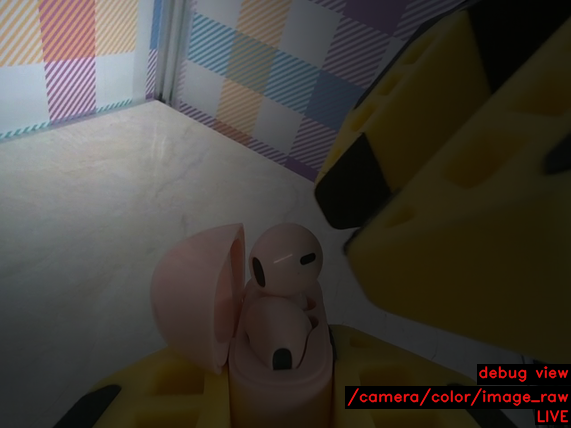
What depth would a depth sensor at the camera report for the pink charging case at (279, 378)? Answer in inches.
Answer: approximately 2.7 inches
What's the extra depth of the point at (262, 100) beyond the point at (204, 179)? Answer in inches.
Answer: approximately 5.9 inches
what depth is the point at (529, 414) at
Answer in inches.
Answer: approximately 14.8 inches
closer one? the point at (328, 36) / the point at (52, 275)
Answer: the point at (52, 275)
